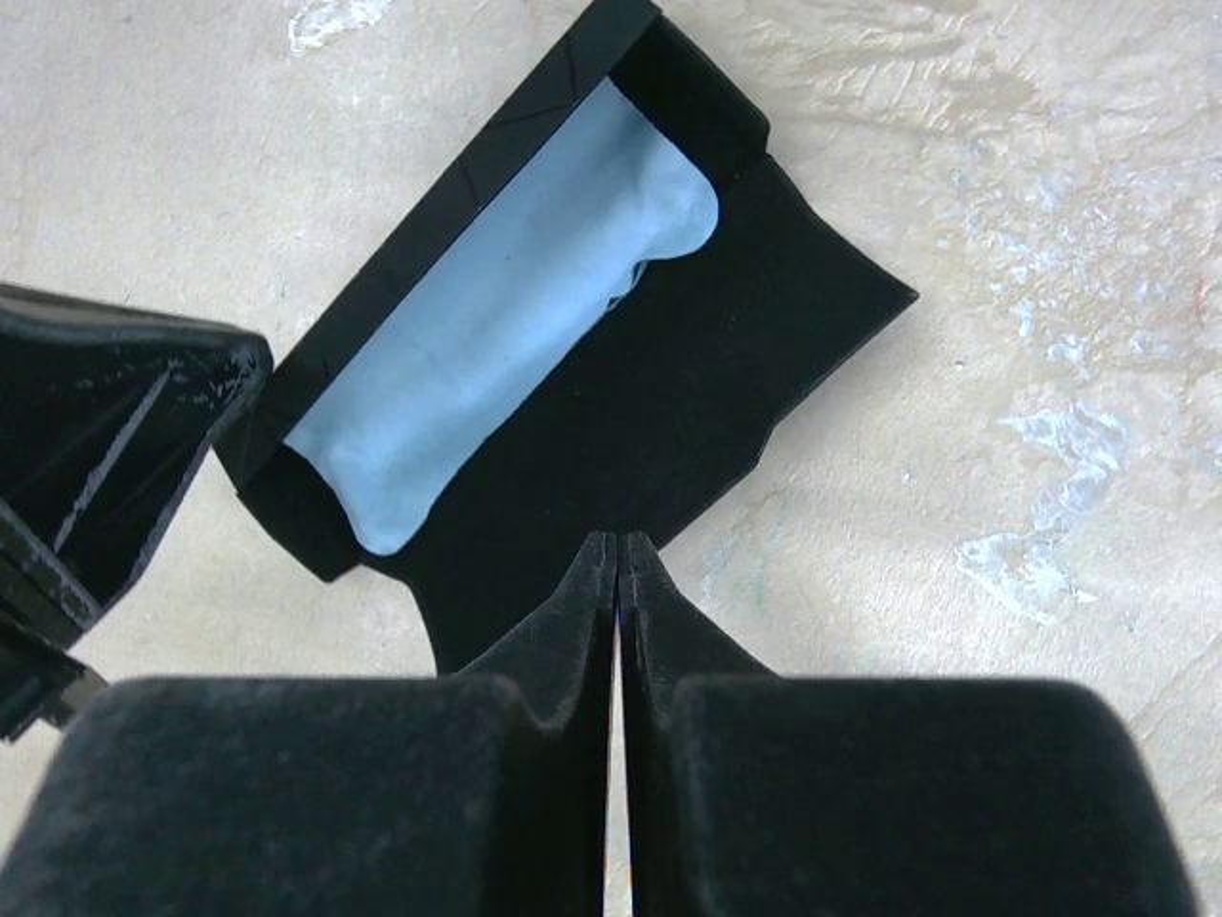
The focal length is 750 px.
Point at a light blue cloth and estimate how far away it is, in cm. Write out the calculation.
Pixel: (608, 199)
Edge pixels: (331, 486), (670, 145)
Apparent span = √((670 − 331)² + (486 − 145)²) = 481 px
Actual span ≈ 13.3 cm
Distance = focal length × actual span / apparent span = 750 × 13.3 / 481 = 20.7 cm
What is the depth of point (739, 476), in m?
0.204
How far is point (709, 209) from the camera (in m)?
0.196
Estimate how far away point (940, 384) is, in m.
0.199
